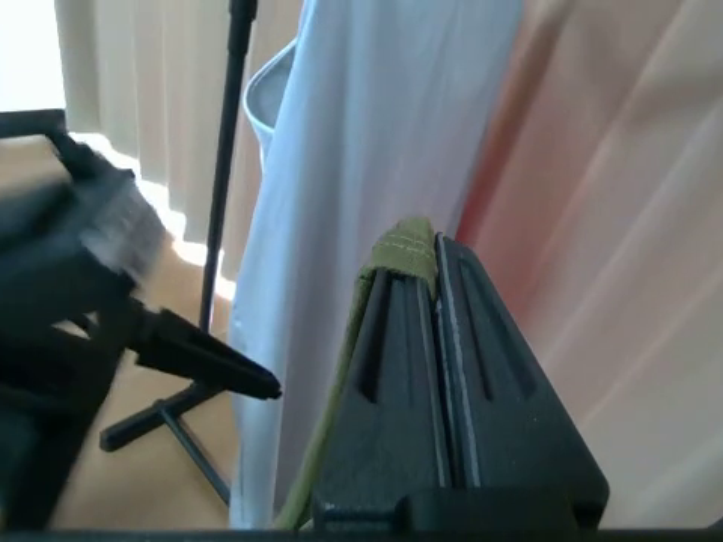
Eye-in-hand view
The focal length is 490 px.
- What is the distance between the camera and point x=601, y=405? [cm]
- 59.1 cm
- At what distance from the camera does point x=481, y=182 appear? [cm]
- 59.3 cm
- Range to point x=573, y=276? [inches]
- 22.0 in
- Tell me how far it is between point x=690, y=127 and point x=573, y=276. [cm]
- 19.8 cm
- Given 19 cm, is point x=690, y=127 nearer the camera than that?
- Nope
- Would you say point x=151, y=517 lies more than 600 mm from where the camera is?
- Yep
